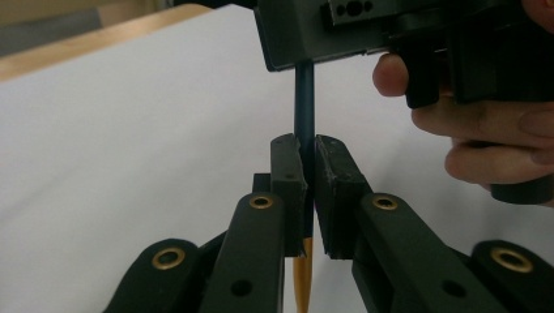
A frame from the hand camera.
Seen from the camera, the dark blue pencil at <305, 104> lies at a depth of 9.5 centimeters.
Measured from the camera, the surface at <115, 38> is 41.7 centimeters away.
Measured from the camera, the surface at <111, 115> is 26.3 centimeters away.
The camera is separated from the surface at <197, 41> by 39.7 centimeters.
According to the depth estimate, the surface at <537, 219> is 22.5 centimeters from the camera.
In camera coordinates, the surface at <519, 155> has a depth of 11.7 centimeters.
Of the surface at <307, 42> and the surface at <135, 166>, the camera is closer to the surface at <307, 42>.
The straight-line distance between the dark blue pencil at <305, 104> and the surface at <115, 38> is 43.7 centimeters.
